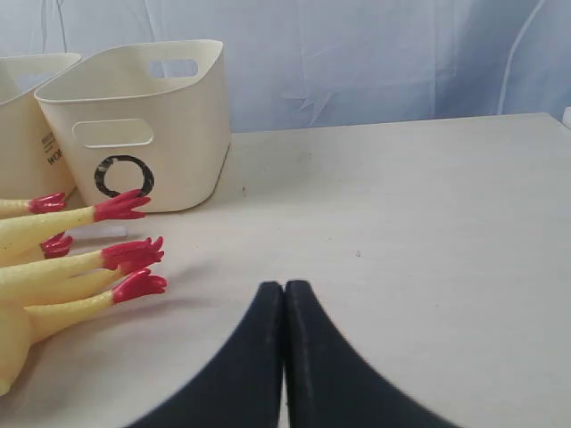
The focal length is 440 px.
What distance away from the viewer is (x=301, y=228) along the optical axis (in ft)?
1.497

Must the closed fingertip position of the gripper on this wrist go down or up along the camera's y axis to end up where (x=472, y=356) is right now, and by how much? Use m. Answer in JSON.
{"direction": "down", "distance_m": 0.081}

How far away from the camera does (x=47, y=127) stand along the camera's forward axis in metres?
0.503

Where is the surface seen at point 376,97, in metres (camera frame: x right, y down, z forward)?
(0.165, -0.173, 0.779)

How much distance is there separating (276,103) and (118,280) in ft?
1.666

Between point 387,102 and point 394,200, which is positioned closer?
point 394,200

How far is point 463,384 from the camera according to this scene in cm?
29.4

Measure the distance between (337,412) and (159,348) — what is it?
31.0 centimetres

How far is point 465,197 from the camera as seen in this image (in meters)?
0.477

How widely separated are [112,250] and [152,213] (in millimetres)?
165

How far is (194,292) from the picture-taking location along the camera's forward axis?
0.389m

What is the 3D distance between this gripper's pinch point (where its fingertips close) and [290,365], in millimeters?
27

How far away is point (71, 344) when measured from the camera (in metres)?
0.351

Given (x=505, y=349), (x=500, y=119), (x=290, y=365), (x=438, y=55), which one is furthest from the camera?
(x=438, y=55)

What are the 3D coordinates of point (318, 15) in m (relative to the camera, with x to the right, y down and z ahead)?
(0.057, -0.292, 0.716)

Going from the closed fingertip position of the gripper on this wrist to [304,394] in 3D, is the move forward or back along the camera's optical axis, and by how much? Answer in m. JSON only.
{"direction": "back", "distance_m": 0.052}

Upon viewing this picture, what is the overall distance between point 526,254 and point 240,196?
0.300m

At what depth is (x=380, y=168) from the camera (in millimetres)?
548

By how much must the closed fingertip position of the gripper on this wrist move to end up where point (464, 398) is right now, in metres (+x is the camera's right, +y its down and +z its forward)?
(0.117, 0.099, 0.166)

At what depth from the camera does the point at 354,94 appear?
0.782m

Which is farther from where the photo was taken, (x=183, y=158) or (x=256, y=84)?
(x=256, y=84)

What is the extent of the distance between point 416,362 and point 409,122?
0.423 meters

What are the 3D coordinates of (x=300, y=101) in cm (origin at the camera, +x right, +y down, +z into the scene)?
(3.0, -17.2, 80.0)

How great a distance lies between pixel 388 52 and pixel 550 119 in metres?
0.263

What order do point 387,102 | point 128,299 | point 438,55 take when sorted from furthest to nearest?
point 387,102 > point 438,55 > point 128,299

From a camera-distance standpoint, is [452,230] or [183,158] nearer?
[452,230]

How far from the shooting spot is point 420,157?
563 millimetres
